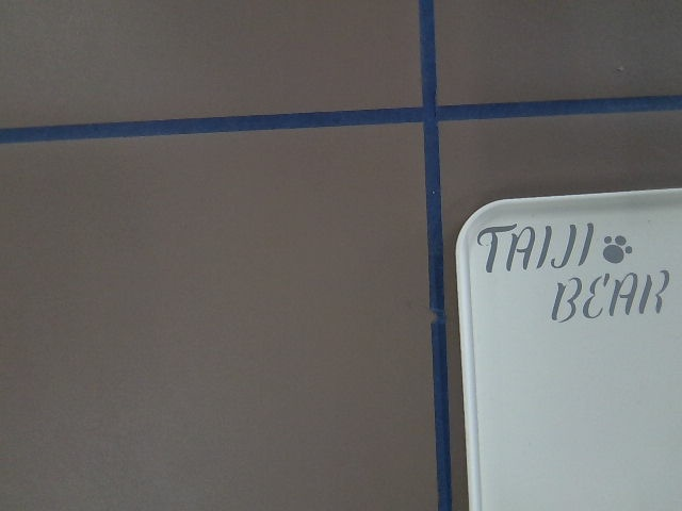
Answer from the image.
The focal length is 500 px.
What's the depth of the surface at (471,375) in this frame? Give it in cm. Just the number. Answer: 33.5
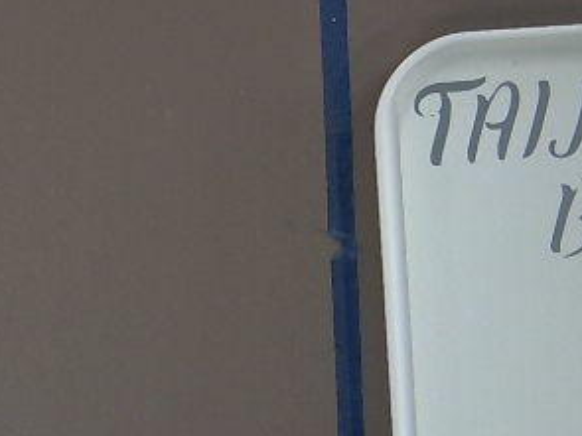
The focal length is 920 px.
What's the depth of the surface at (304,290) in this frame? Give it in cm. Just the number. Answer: 35.0
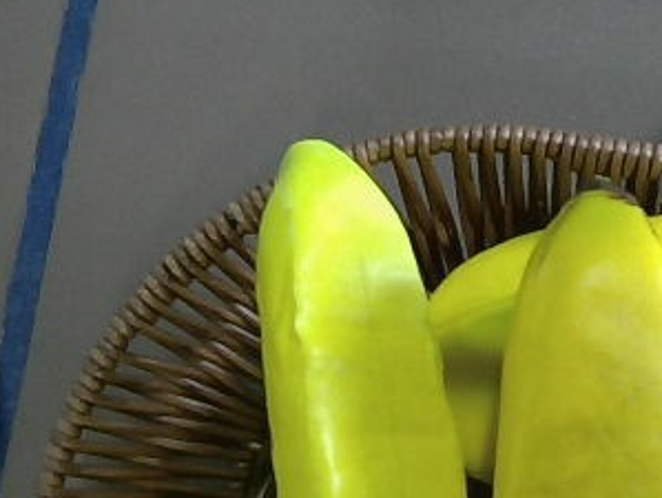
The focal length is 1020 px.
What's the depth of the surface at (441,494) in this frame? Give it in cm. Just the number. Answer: 20.1
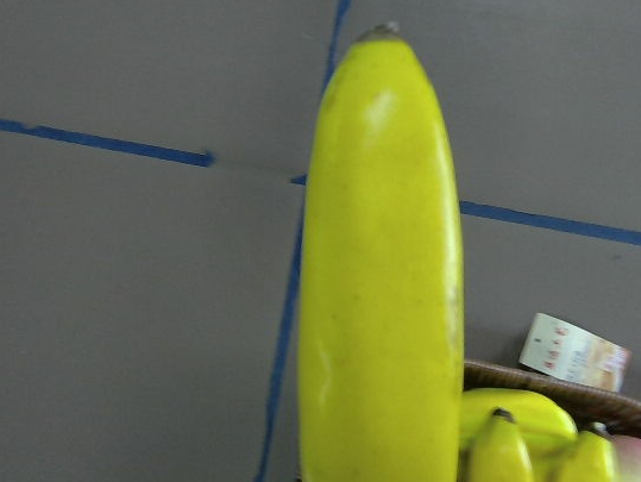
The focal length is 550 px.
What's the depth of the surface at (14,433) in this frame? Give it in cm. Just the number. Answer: 50.3
